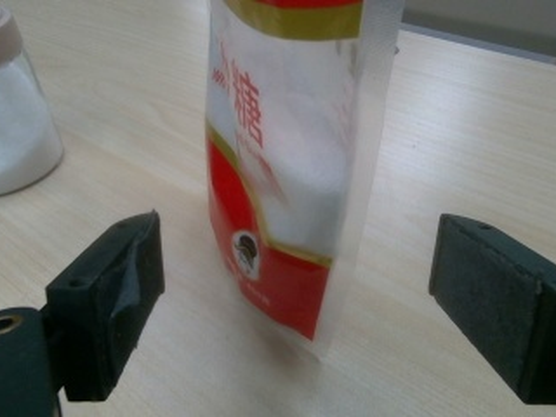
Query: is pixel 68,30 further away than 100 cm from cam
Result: No
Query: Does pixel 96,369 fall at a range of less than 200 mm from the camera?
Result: Yes
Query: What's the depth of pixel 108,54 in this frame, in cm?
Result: I'd estimate 39.0 cm.
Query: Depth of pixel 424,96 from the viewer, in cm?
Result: I'd say 33.7 cm.
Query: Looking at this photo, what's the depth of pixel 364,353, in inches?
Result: Pixel 364,353 sits about 6.4 in away.
